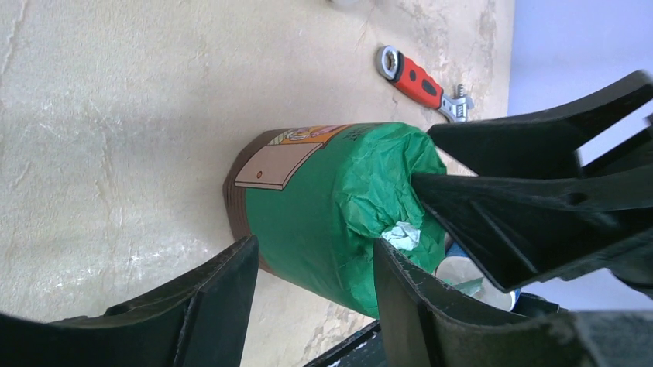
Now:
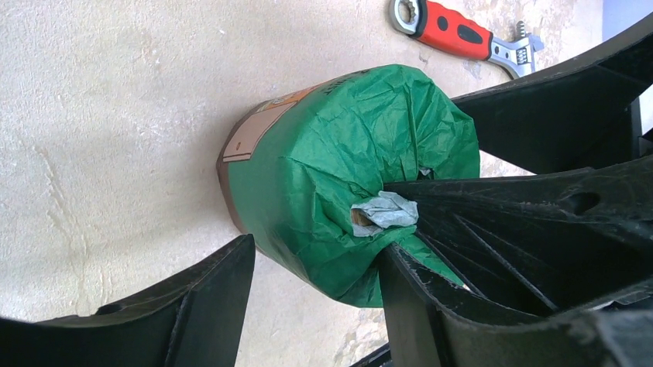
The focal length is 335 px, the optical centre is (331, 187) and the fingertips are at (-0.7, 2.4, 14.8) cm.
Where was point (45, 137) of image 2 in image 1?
[107, 112]
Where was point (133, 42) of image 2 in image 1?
[192, 44]
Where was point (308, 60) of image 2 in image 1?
[317, 85]
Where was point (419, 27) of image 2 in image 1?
[397, 75]
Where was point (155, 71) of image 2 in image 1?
[204, 72]
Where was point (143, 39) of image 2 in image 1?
[200, 43]
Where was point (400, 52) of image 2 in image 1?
[380, 91]
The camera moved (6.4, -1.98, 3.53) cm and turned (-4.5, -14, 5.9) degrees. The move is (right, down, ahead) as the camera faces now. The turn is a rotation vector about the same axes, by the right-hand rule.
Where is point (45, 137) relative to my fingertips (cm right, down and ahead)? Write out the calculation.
Match in image 1: (107, 112)
Lens distortion: small
With the camera's turn undone = (107, 112) rotated by (4.5, 14, -5.9) degrees = (201, 112)
Shift in x = 201 - 45 = 156 px
Pixels from centre = 201 - 331 = -130 px
Depth = (focal length × move right - pixels from centre × move ahead) / shift = (335 × 6.4 - (-130) × 3.53) / 156 = (2144 - (-458.9)) / 156 = 2602.9 / 156 = 16.7 cm
Right of the camera ≈ -14.5 cm
Down from the camera ≈ -2.5 cm
From the fingertips = (right, down, depth) - fingertips = (-14.5, -2.5, 16.7) - (-0.7, 2.4, 14.8) = (-13.8, -4.9, 1.9) cm
Would the fingertips close on that exact spot? no
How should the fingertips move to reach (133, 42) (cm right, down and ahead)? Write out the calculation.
Match in image 1: (192, 44)
Lens distortion: small
With the camera's turn undone = (192, 44) rotated by (4.5, 14, -5.9) degrees = (263, 34)
Shift in x = 263 - 133 = 130 px
Pixels from centre = 263 - 331 = -68 px
Depth = (focal length × move right - pixels from centre × move ahead) / shift = (335 × 6.4 - (-68) × 3.53) / 130 = (2144 - (-240.04)) / 130 = 2384.04 / 130 = 18.3 cm
Right of the camera ≈ -11.0 cm
Down from the camera ≈ -8.0 cm
From the fingertips = (right, down, depth) - fingertips = (-11.0, -8.0, 18.3) - (-0.7, 2.4, 14.8) = (-10.3, -10.4, 3.5) cm
Would the fingertips close on that exact spot? no
